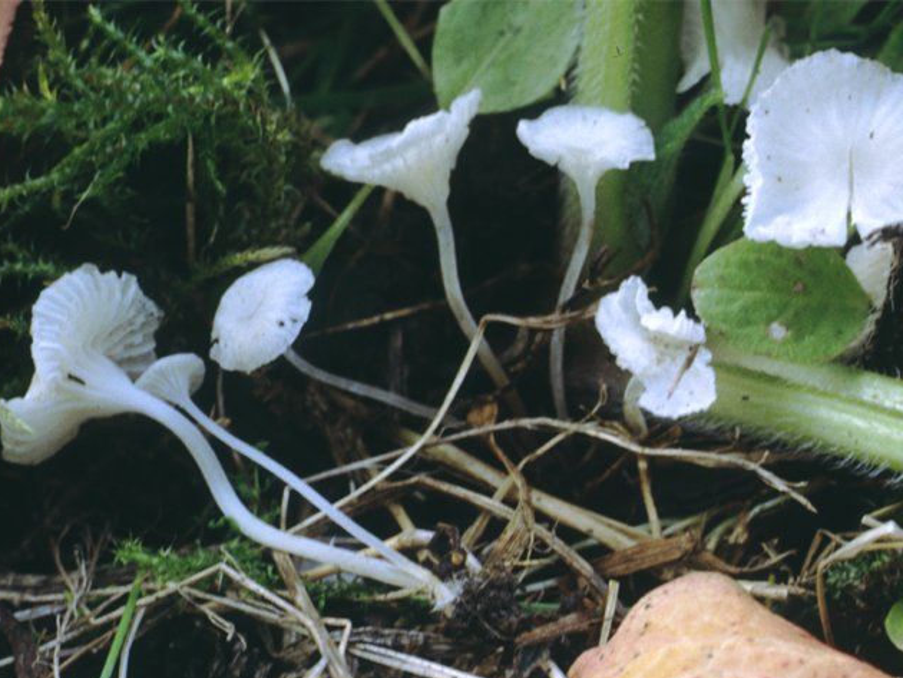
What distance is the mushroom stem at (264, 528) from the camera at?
9.3 cm
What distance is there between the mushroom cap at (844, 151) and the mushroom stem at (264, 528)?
3.5 cm
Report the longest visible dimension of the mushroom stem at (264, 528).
2.0 cm
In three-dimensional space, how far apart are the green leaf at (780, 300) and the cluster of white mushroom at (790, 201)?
0.5 cm
